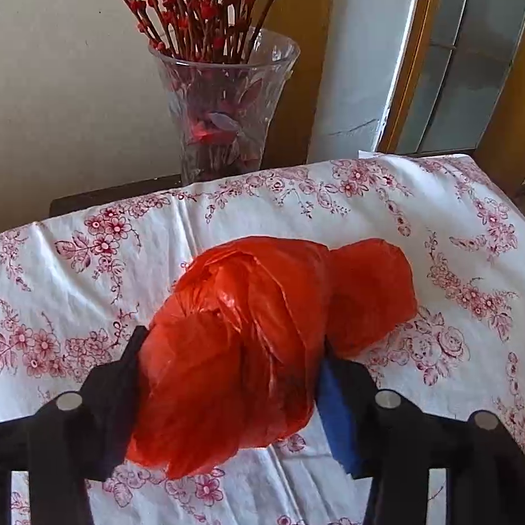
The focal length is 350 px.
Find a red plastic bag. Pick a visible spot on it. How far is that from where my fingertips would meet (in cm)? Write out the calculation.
Where the fingertips would meet: pixel (228, 340), depth ≈ 13.1 cm
Red plastic bag: pixel (232, 348), depth ≈ 9.3 cm
Ahead = object depth − fingertip depth = 9.3 − 13.1 = -3.8 cm
Right of the fingertips ≈ 0.1 cm
Down from the fingertips ≈ -0.8 cm
Straight-line distance = √(ahead² + right² + down²) = √((-3.8)² + 0.1² + (-0.8)²) = 3.9 cm
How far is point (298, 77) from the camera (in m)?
0.567
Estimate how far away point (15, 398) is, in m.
0.112
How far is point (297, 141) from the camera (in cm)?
68.1
